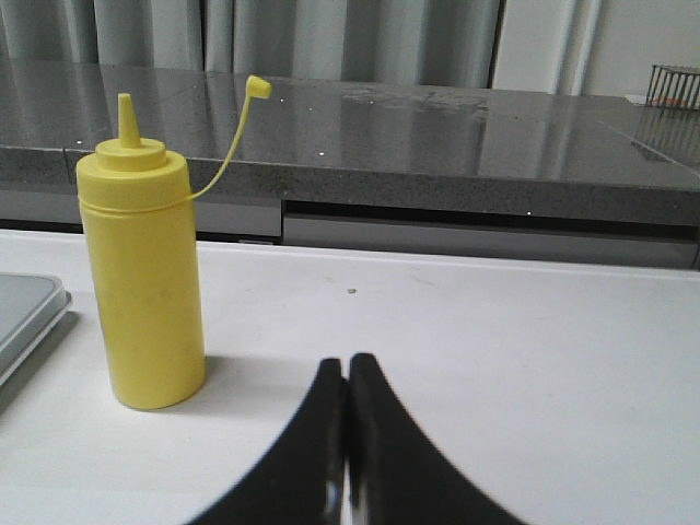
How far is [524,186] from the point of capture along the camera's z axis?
550 millimetres

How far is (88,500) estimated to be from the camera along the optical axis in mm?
296

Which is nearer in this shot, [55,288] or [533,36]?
[55,288]

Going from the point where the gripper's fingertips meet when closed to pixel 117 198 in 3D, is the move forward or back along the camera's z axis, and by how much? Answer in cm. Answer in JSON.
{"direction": "forward", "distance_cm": 17.8}

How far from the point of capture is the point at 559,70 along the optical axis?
41.76 inches

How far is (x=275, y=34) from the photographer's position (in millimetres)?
1110

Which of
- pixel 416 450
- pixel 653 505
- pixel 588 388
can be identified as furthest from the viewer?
pixel 588 388

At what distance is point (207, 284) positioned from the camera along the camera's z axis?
51.4 centimetres

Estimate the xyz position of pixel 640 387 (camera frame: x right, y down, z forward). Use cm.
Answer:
(21.9, 10.3, 40.6)

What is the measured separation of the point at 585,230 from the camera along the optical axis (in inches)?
23.37

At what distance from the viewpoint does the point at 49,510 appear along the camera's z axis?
0.289 m

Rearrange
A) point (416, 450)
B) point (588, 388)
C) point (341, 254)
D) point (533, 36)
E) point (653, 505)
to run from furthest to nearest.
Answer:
point (533, 36) > point (341, 254) > point (588, 388) > point (653, 505) > point (416, 450)

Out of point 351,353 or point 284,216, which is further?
point 284,216

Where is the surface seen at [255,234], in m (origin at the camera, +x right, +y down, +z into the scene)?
(-0.103, -0.017, 0.608)

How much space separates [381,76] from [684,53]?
0.594 m

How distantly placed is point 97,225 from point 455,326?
29.8cm

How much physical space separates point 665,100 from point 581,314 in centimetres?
72.3

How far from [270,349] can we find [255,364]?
0.073 feet

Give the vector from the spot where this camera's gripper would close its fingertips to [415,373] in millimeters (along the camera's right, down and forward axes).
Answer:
(49, 62, 292)

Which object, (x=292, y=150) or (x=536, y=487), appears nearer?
(x=536, y=487)

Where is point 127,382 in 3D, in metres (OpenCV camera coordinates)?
(-0.142, 0.086, 0.351)

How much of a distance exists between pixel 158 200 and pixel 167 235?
2.2cm

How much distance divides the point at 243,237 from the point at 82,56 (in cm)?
75.8

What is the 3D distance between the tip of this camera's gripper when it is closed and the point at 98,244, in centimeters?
24.2

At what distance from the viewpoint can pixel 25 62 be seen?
3.523 ft

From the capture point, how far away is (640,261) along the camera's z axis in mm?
599

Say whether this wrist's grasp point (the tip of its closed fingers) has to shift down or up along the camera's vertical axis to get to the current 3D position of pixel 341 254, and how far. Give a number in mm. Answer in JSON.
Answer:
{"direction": "up", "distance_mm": 27}
